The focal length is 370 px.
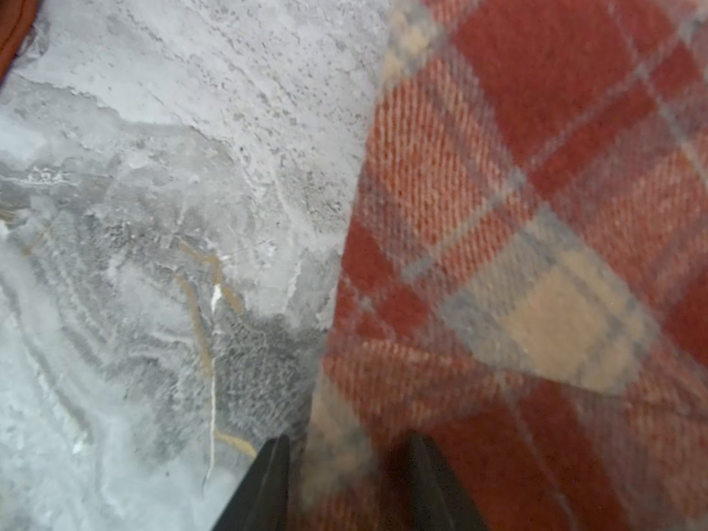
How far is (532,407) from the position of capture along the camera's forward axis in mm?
99

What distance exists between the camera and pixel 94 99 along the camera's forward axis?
12.9cm

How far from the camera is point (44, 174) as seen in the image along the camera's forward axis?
124 millimetres

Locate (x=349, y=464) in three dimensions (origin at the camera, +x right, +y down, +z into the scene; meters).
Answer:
(-0.001, 0.047, 0.097)

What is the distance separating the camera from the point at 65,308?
0.116m

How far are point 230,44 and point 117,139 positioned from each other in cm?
5.0

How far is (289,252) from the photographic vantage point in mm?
115

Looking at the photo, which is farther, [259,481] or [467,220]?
[467,220]

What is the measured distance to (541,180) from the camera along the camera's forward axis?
106 millimetres

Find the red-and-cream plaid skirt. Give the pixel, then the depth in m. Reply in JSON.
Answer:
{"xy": [589, 209], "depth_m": 0.104}

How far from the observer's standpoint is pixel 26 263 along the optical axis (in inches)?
4.68

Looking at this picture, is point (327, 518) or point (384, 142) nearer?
point (327, 518)

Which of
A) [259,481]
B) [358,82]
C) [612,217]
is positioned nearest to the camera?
[259,481]

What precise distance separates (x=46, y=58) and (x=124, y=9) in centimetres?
3.3

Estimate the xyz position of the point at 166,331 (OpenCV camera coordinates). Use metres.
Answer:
(-0.056, 0.018, 0.113)

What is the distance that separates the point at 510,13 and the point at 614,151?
0.173 feet

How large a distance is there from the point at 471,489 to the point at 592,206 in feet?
0.255

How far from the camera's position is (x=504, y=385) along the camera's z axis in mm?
100
